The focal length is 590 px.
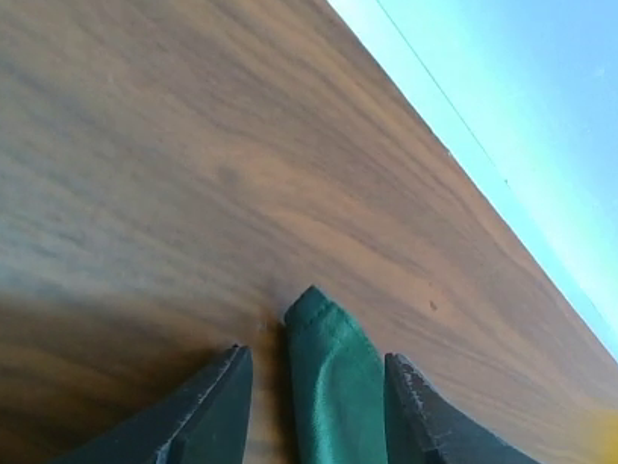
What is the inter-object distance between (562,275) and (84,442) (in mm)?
345

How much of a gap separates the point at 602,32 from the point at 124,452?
0.206m

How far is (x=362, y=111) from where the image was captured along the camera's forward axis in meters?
0.191

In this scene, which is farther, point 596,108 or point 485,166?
point 485,166

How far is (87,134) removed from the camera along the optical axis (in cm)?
12.2

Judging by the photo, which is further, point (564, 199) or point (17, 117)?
point (564, 199)

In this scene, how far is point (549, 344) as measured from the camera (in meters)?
0.346

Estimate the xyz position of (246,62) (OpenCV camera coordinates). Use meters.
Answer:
(-0.016, -0.042, 0.153)

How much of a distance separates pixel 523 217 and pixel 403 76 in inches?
6.00

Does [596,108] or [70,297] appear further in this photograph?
[596,108]

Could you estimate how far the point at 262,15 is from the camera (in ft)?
0.515

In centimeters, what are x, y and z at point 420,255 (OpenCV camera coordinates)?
(4.3, 0.9, 22.3)

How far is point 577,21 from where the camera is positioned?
205 mm

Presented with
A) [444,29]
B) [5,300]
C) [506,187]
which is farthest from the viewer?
[506,187]

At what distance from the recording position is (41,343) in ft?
0.378

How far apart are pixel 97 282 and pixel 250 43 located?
7.2 cm

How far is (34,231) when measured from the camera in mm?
114

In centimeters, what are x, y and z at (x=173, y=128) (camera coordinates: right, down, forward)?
(-3.0, -2.3, 13.7)

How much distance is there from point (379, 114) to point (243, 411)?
0.110 meters

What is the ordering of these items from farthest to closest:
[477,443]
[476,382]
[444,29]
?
[476,382] > [444,29] > [477,443]

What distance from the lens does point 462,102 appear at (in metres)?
0.259

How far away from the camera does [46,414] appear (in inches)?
4.56

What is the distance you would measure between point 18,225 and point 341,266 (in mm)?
98
